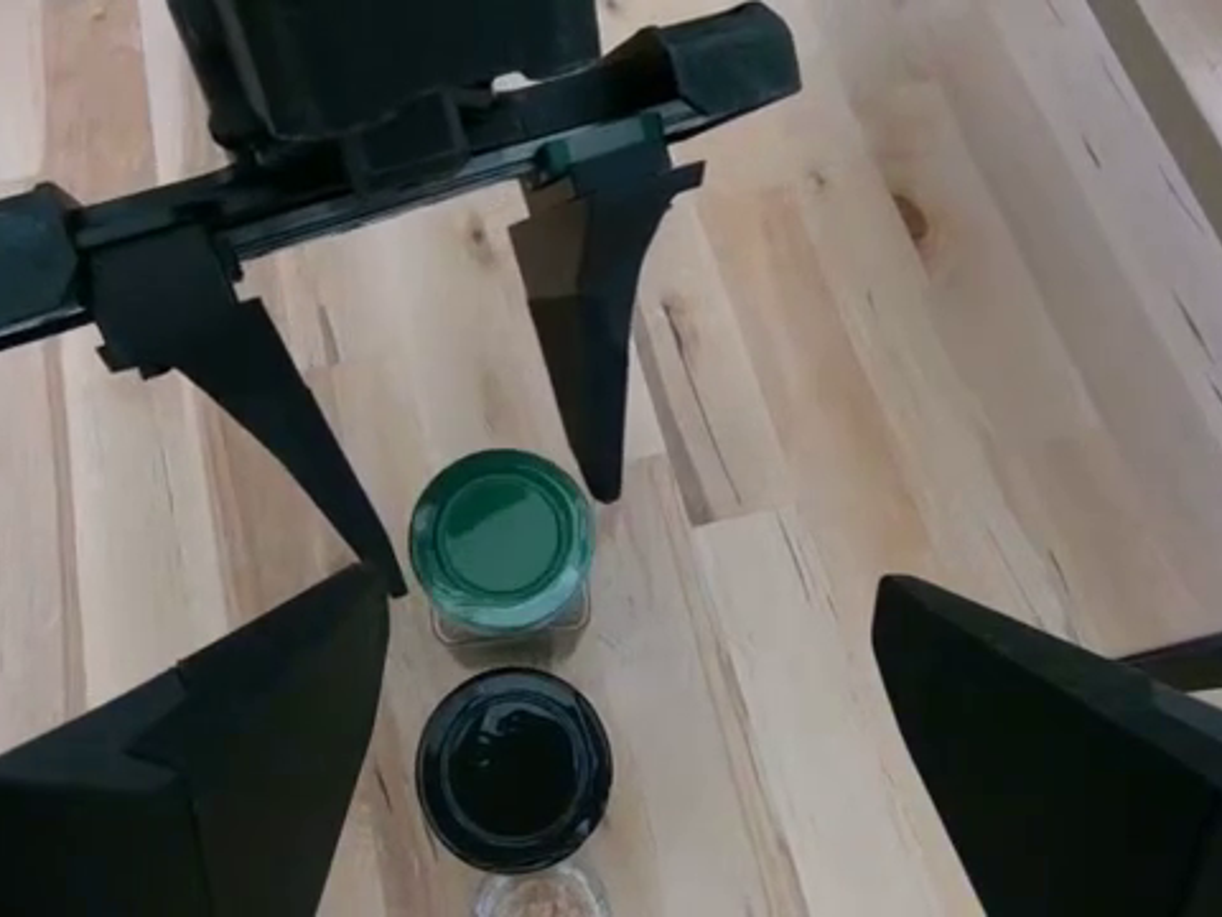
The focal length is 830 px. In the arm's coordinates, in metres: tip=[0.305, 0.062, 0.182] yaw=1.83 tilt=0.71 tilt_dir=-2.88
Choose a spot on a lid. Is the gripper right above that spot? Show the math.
Lid: pixel (512, 767)
Where the gripper would land: (591, 705)
Gap right in the image ≈ -0.021 m
Gap up in the image ≈ -0.020 m
Image right, in the arm's axes = (cos(yaw), sin(yaw)) = (cos(1.83), sin(1.83)) = (-0.256, 0.967)
Image up, in the arm's axes = (-sin(yaw), cos(yaw)) = (-0.967, -0.256)
Move = gap right · image right + gap up · image up = -0.021 · (-0.256, 0.967) + (-0.020) · (-0.967, -0.256) = (0.025, -0.015) m
New position = tip + move = (0.305, 0.062) + (0.025, -0.015) = (0.330, 0.047) m
Length of the move = √(0.025² + (-0.015)²) = 0.029 m
Lined up (within 0.02 m)? 0.029 ≥ 0.02, so no
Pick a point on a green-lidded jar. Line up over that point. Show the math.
Green-lidded jar: pixel (500, 531)
Where the gripper would land: (591, 705)
Gap right in the image ≈ -0.024 m
Gap up in the image ≈ 0.033 m
Image right, in the arm's axes = (cos(yaw), sin(yaw)) = (cos(1.83), sin(1.83)) = (-0.256, 0.967)
Image up, in the arm's axes = (-sin(yaw), cos(yaw)) = (-0.967, -0.256)
Move = gap right · image right + gap up · image up = -0.024 · (-0.256, 0.967) + 0.033 · (-0.967, -0.256) = (-0.026, -0.032) m
New position = tip + move = (0.305, 0.062) + (-0.026, -0.032) = (0.279, 0.030) m
Length of the move = √((-0.026)² + (-0.032)²) = 0.041 m
Lined up before moving (within 0.02 m)? 0.041 ≥ 0.02, so no
